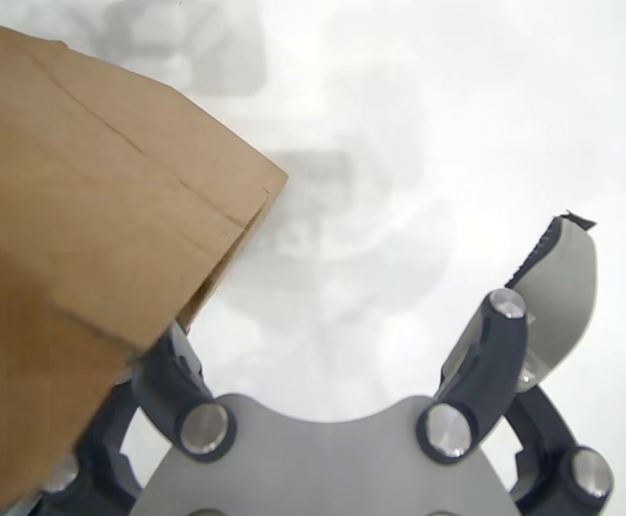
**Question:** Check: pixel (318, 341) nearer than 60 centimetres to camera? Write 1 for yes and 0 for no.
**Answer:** 1

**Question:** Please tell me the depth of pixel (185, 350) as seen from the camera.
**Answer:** 9.0 centimetres.

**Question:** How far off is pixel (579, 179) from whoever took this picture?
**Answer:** 18.7 centimetres.

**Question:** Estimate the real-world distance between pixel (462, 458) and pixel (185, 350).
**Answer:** 6.9 centimetres.

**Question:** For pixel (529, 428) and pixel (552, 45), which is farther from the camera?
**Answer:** Pixel (552, 45).

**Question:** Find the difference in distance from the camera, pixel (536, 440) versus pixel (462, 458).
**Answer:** 2.3 centimetres.

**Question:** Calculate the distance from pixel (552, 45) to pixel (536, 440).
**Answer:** 20.5 centimetres.

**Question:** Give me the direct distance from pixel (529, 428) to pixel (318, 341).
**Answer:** 15.8 centimetres.

